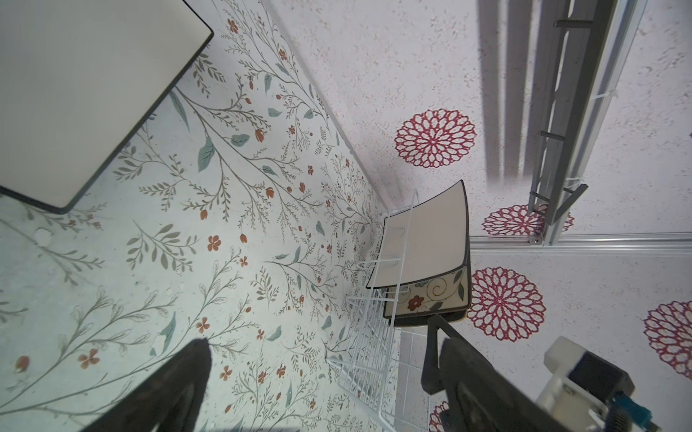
What's nearer the camera in this picture, the spot at pixel [586, 140] or the spot at pixel [217, 270]?
=> The spot at pixel [217, 270]
What's nearer the camera in this picture, the spot at pixel [240, 207] or the spot at pixel [108, 184]?
=> The spot at pixel [108, 184]
What's nearer the camera in this picture, the spot at pixel [116, 175] or the spot at pixel [337, 127]?
=> The spot at pixel [116, 175]
What depth would a depth sensor at the camera report for the spot at pixel [431, 161]? Answer in centimetres. Roughly is fine.
=> 61cm
